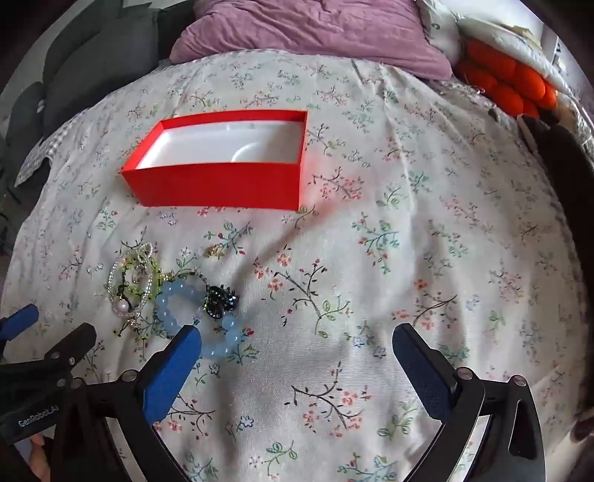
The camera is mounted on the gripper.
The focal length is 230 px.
**Of the two, the spot at pixel (431, 329) and the spot at pixel (449, 220), which one is farther back?**
spot at pixel (449, 220)

**Distance from the spot at pixel (431, 329) to the spot at pixel (389, 175), in mm? Number only.**
244

**Is it the spot at pixel (296, 432) or the spot at pixel (389, 175) that's farther from the camera?**
spot at pixel (389, 175)

**What is the distance between the camera and the spot at pixel (182, 254), in mm? Number only.**
272

